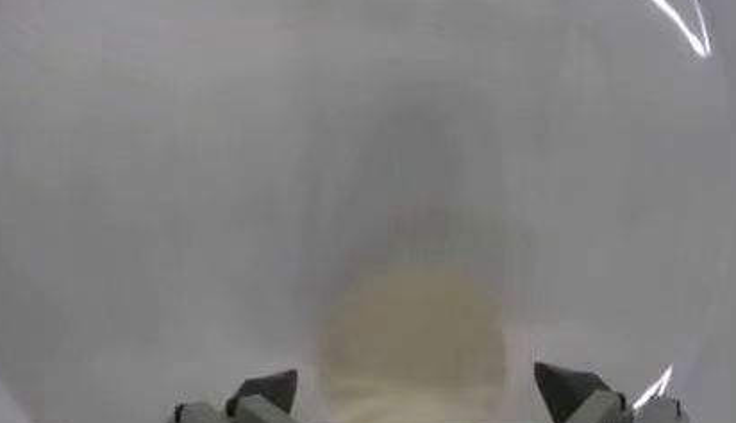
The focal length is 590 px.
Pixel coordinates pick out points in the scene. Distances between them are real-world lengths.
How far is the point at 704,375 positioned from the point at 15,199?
0.314m

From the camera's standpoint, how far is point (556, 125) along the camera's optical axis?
0.259 m

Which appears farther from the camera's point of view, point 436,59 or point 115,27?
point 436,59

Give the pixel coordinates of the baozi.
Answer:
(411, 332)

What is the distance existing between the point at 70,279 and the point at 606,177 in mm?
225

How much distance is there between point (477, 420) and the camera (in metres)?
0.254

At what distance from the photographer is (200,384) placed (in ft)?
0.760

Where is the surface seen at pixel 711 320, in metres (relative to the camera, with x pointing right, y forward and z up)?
(0.169, 0.278, -0.053)

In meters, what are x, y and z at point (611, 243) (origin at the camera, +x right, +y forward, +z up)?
(0.111, 0.263, -0.015)

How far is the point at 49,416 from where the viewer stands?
0.711ft

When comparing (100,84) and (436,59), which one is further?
(436,59)

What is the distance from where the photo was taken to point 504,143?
256mm

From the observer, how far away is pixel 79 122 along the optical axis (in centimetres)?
21.8

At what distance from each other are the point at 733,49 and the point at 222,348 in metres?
0.276

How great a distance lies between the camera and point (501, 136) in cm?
25.5

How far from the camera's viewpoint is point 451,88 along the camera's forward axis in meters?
0.251

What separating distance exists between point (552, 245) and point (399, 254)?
71mm
